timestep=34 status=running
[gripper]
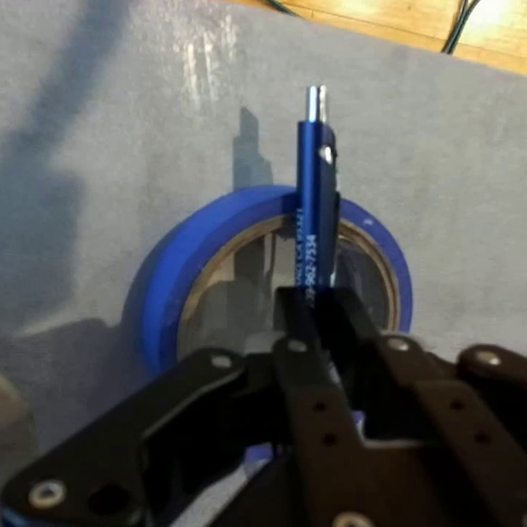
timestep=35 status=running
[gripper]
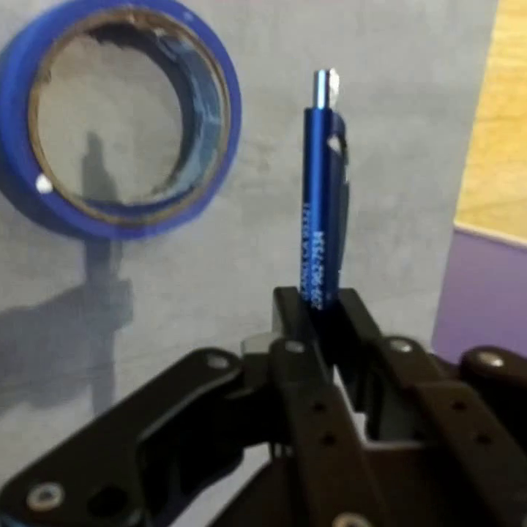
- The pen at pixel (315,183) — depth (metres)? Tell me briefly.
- Somewhere near 0.147 m.
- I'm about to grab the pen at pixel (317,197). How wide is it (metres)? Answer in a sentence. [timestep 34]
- I'd put it at 0.012 m.
